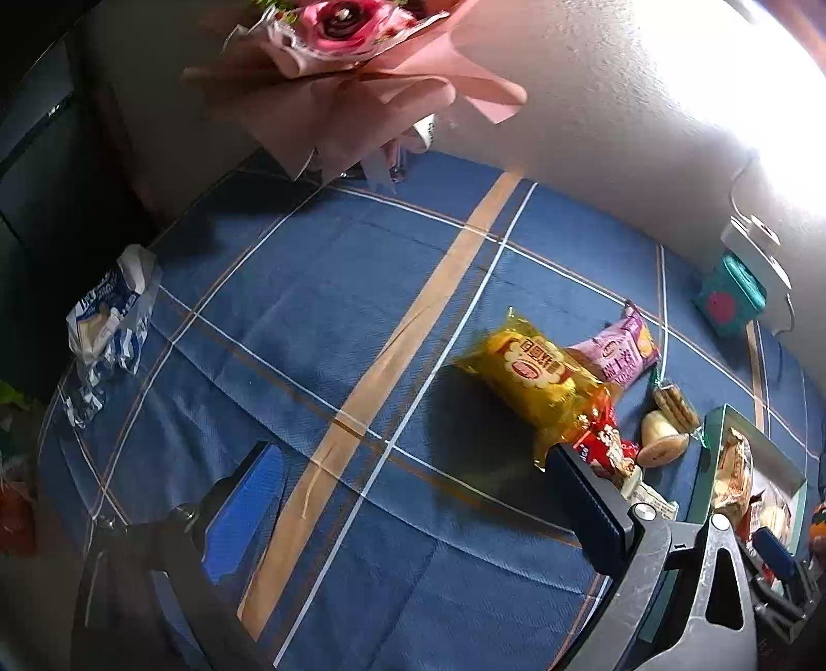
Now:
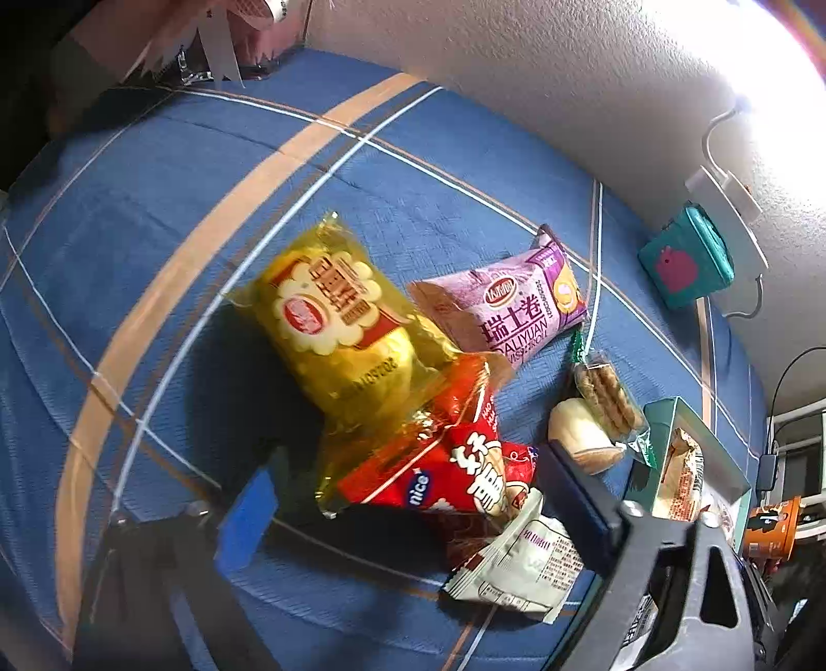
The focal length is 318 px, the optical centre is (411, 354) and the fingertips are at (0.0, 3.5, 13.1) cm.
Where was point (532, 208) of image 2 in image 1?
[617, 281]
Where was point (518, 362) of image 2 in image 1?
[622, 390]
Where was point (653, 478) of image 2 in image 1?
[712, 463]
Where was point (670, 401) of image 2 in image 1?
[720, 408]
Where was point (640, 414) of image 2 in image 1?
[696, 416]
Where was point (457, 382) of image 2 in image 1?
[595, 400]
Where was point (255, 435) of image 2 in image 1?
[479, 443]
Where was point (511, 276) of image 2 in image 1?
[614, 340]
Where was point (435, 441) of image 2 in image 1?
[589, 431]
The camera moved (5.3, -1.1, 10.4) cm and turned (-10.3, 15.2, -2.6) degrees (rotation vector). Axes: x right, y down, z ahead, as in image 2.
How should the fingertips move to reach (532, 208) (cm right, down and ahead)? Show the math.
In image 1: (617, 281)
Lens distortion: too large to triangulate
Depth by eye ≈ 21.1 cm
Right of the camera ≈ 9.2 cm
Down from the camera ≈ -11.1 cm
From the fingertips = (right, down, depth) − fingertips = (9.2, -11.1, 21.1) − (0.0, 3.5, 13.1) = (9.2, -14.6, 8.0) cm
Between the fingers? no
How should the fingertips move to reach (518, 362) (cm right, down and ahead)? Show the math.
In image 1: (622, 390)
Lens distortion: too large to triangulate
Depth by eye ≈ 13.9 cm
Right of the camera = (x − centre x) × depth ÷ focal length = (518 − 411) × 13.9 ÷ 318 = 4.7 cm
Down from the camera = (y − centre y) × depth ÷ focal length = (362 − 354) × 13.9 ÷ 318 = 0.3 cm
From the fingertips = (right, down, depth) − fingertips = (4.7, 0.3, 13.9) − (0.0, 3.5, 13.1) = (4.7, -3.2, 0.8) cm
Between the fingers? no
